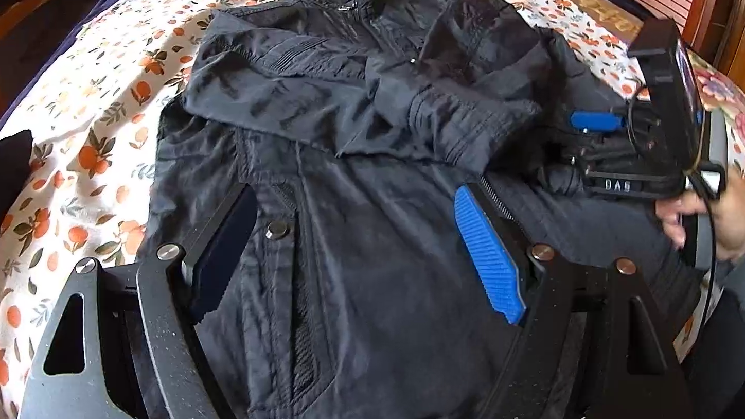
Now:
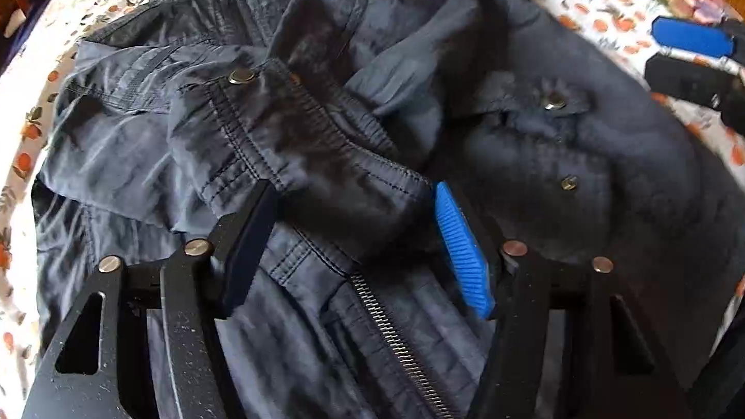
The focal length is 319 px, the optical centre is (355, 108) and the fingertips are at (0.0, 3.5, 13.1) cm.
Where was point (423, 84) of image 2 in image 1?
[525, 88]
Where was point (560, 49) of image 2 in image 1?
[597, 95]
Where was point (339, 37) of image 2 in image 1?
[464, 58]
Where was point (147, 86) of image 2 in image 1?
[305, 59]
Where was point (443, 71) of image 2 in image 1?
[536, 88]
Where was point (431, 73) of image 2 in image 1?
[529, 88]
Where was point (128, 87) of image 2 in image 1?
[282, 55]
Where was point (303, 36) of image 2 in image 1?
[443, 51]
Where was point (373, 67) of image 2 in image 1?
[492, 76]
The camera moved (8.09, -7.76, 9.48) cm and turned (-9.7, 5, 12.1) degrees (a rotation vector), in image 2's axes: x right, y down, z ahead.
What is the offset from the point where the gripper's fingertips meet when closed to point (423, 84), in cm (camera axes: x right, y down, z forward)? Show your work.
Same point in image 1: (525, 88)
Lens distortion: too large to triangulate
Depth by eye ≈ 16.7 cm
Right of the camera = (x − centre x) × depth ÷ focal length = (423 − 355) × 16.7 ÷ 319 = 3.6 cm
Down from the camera = (y − centre y) × depth ÷ focal length = (84 − 108) × 16.7 ÷ 319 = -1.3 cm
From the fingertips = (right, down, depth) − fingertips = (3.6, -1.3, 16.7) − (0.0, 3.5, 13.1) = (3.6, -4.8, 3.6) cm
Between the fingers? no
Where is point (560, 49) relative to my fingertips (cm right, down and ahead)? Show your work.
Same point in image 1: (597, 95)
Lens distortion: too large to triangulate
Depth by eye ≈ 21.1 cm
Right of the camera ≈ 16.2 cm
Down from the camera ≈ -4.7 cm
From the fingertips = (right, down, depth) − fingertips = (16.2, -4.7, 21.1) − (0.0, 3.5, 13.1) = (16.2, -8.2, 8.0) cm
Between the fingers? no
